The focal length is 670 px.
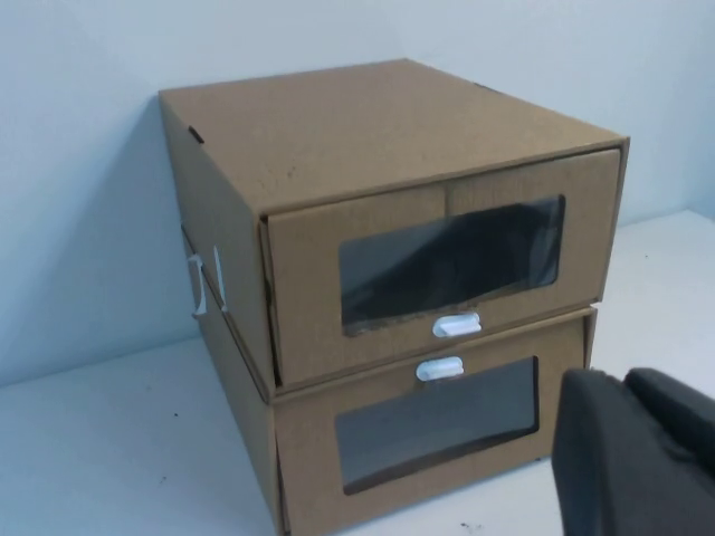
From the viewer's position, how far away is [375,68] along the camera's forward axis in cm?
68.8

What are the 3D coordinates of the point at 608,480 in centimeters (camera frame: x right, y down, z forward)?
(3.0, 2.3, 7.9)

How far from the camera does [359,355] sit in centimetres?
45.4

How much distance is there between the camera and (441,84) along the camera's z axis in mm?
621

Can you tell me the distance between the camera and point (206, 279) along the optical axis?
60.8 centimetres

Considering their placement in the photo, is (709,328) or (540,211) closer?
(540,211)

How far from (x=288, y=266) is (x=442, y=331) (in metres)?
0.133

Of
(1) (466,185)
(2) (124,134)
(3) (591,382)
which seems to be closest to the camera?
(3) (591,382)

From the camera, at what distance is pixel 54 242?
657 mm

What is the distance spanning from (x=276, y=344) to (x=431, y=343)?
0.379ft

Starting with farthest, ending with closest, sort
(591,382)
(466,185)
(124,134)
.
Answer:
(124,134), (466,185), (591,382)

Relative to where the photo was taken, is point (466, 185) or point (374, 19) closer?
point (466, 185)

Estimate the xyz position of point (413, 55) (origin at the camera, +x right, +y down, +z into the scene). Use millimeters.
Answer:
(68, -236, 722)

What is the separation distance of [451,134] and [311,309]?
0.556 ft

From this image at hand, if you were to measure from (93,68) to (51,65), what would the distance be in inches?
1.32

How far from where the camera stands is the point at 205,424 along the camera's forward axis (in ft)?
2.079

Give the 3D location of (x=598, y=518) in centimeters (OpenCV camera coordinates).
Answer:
(2.6, 2.6, 7.3)

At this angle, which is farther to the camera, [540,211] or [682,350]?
[682,350]

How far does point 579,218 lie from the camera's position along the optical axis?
480 mm

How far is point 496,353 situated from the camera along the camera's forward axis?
1.646 ft

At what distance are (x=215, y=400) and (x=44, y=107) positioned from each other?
309 mm

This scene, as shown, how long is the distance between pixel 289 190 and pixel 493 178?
0.433ft

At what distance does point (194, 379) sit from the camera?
0.696 m
